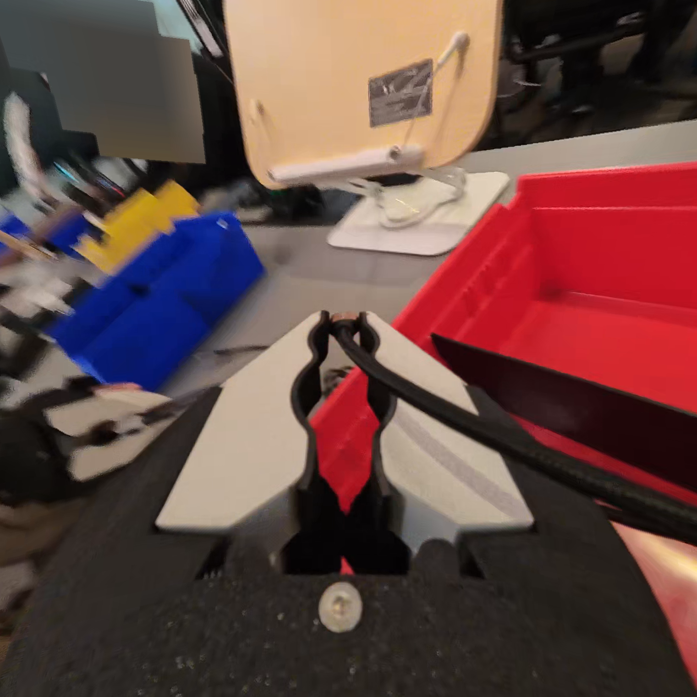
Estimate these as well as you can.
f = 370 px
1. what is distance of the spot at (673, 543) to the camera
Approx. 18.4 centimeters
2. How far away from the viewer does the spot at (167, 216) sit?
Approx. 101.1 centimeters
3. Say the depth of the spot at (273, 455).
Approx. 7.6 centimeters
